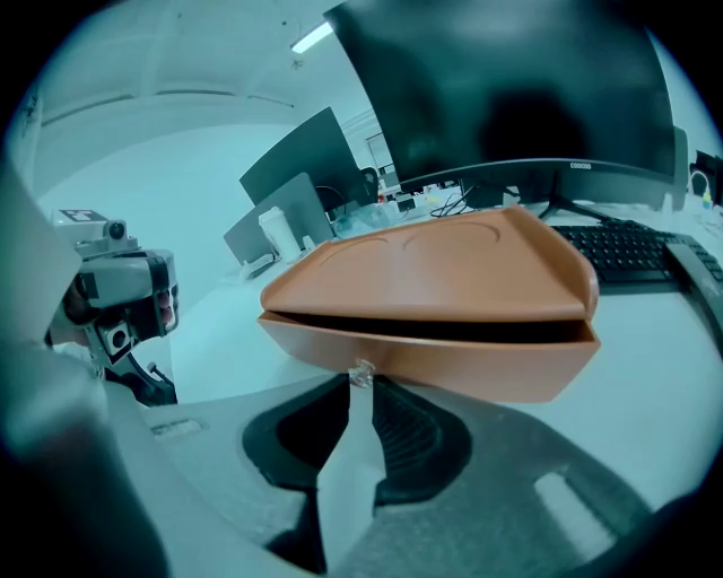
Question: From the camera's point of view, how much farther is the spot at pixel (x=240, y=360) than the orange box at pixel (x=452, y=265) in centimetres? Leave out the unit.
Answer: 11.4

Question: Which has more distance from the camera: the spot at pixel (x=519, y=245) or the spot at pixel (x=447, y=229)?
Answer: spot at pixel (x=447, y=229)

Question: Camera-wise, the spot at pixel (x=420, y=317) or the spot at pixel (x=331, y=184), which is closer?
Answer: spot at pixel (x=420, y=317)

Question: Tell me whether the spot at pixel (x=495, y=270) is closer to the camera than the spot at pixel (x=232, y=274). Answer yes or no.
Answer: yes

